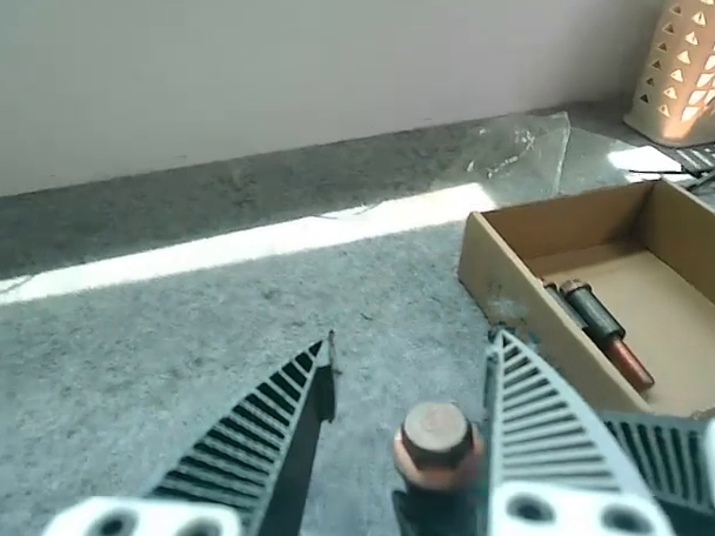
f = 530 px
Camera-to-perforated beige basket at [692, 59] range? Report lengths in cm.
Depth: 46.3 centimeters.
Work out whether point [454, 343] or point [435, 47] is the more distant one.
I'd go with point [435, 47].
Which of these is closer to the viewer: point [580, 89] or point [27, 277]?
Point [27, 277] is closer to the camera.
Please report how much more distance separates the camera from point [387, 60] than from point [129, 267]. Report lengths in cm.
That's about 11.5 centimeters.
I want to know how far point [456, 64] is from the camera. Report lengths in cm.
Roughly 49.3 centimeters.
Tell me how far it is between point [435, 47] and the perforated beige basket at [692, 59]. Report lengths in cm.
My estimate is 22.3 centimeters.
